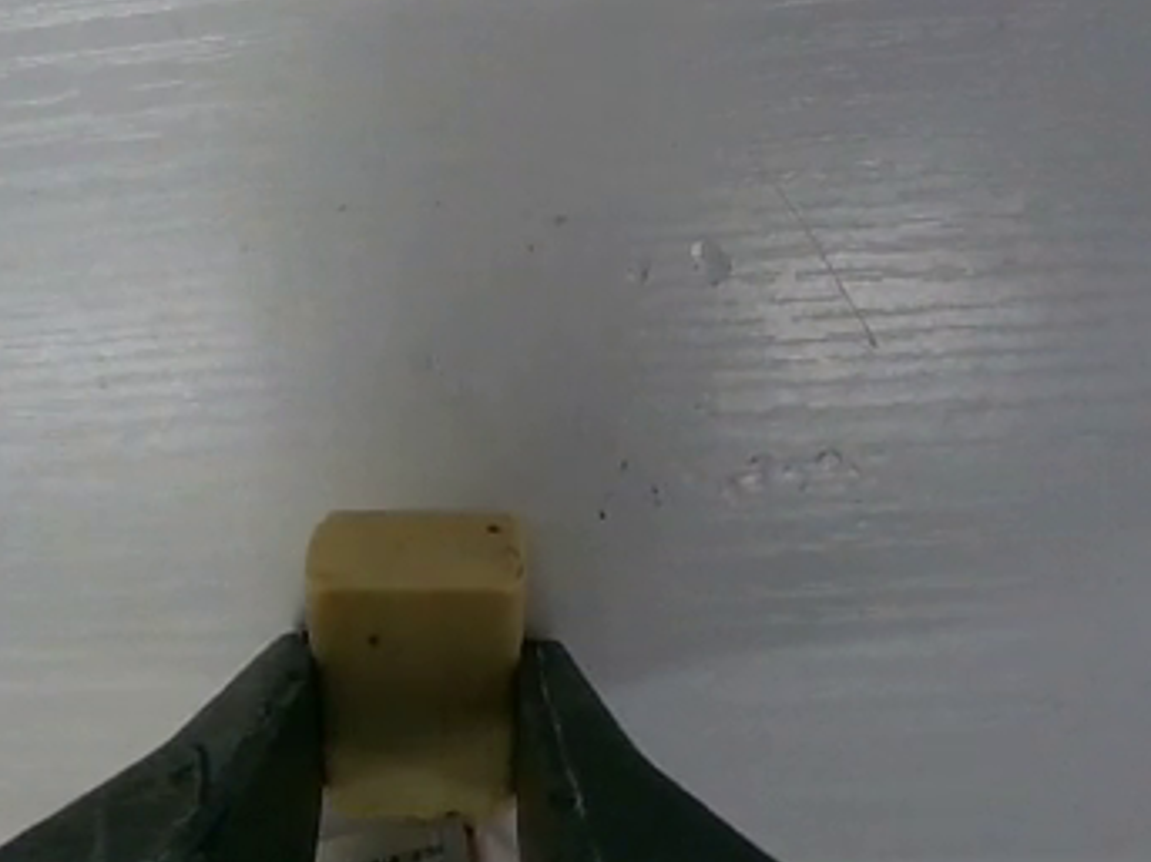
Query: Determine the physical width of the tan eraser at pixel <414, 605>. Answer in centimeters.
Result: 2 cm.
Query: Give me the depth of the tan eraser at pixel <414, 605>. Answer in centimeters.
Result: 13 cm.
